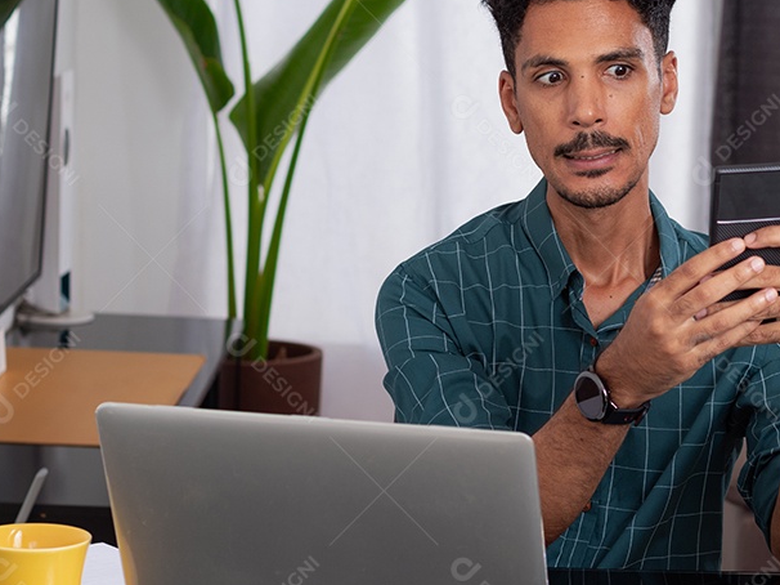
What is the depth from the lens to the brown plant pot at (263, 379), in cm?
318.6
